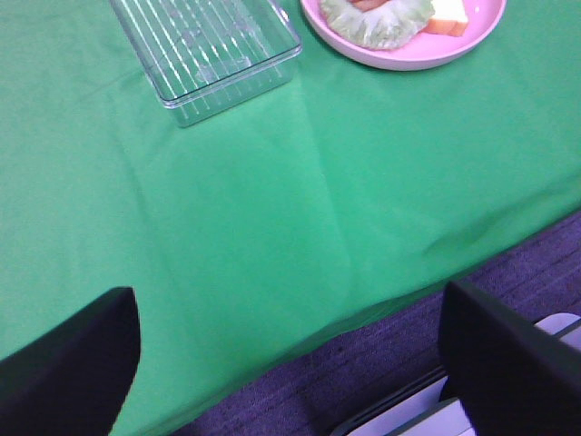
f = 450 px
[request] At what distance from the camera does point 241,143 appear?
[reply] 41 centimeters
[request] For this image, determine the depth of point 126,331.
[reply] 11 centimeters
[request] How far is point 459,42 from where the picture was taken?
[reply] 45 centimeters
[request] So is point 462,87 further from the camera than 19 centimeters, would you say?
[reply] yes
